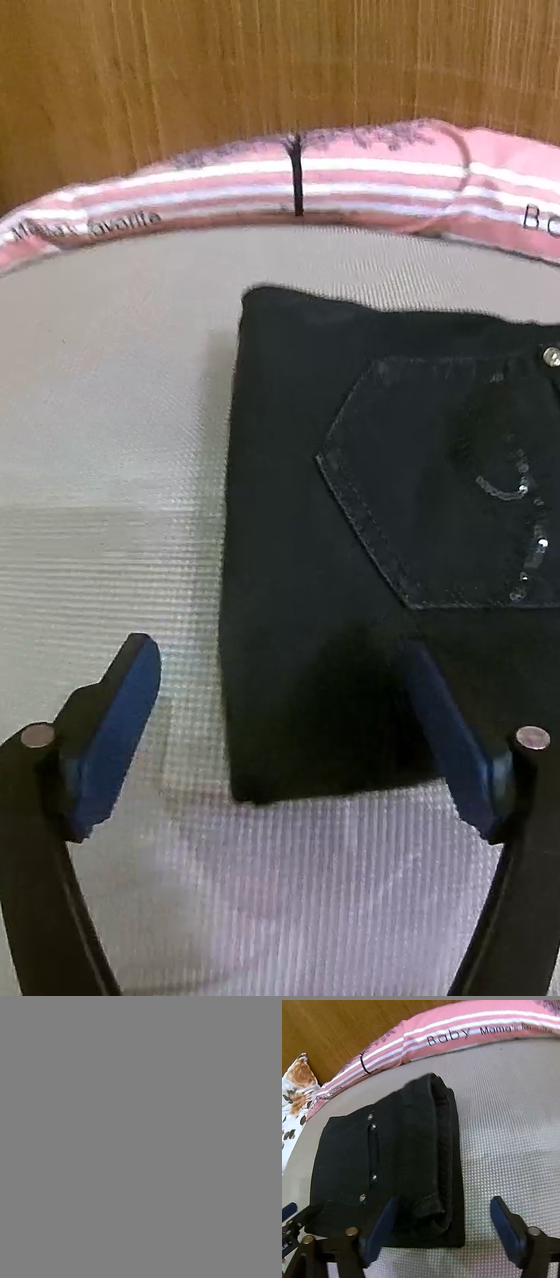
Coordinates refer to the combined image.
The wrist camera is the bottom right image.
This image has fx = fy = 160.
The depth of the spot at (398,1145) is 17 cm.
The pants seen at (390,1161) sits 16 cm from the camera.
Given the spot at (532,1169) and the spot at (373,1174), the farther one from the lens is the spot at (373,1174).
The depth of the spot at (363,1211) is 16 cm.
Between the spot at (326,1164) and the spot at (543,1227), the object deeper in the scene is the spot at (326,1164).
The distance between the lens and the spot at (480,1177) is 15 cm.
